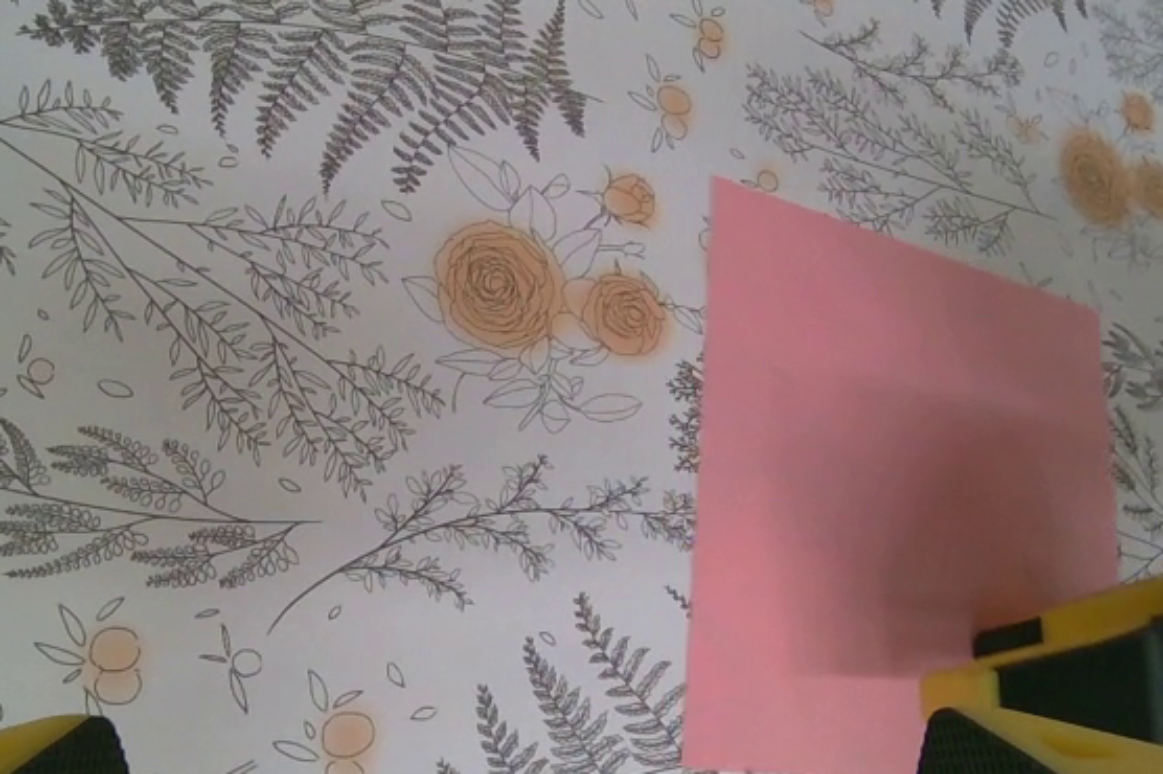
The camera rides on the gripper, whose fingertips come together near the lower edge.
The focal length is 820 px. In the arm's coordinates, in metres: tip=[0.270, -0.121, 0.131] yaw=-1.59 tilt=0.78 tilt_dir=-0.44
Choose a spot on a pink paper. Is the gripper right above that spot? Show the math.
Pink paper: pixel (904, 484)
Spot straight below the gripper: (339, 697)
Offset right in the image ≈ 0.191 m
Offset up in the image ≈ 0.066 m
Image right, in the arm's axes = (cos(yaw), sin(yaw)) = (cos(-1.59), sin(-1.59)) = (-0.019, -1.000)
Image up, in the arm's axes = (-sin(yaw), cos(yaw)) = (1.000, -0.019)
Move = offset right × image right + offset up × image up = 0.191 × (-0.019, -1.000) + 0.066 × (1.000, -0.019) = (0.062, -0.192) m
Goal = tip + move = (0.270, -0.121) + (0.062, -0.192) = (0.332, -0.313) m
Length of the move = √(0.062² + (-0.192)²) = 0.202 m
Lined up (within 0.02 m)? 0.202 ≥ 0.02, so no
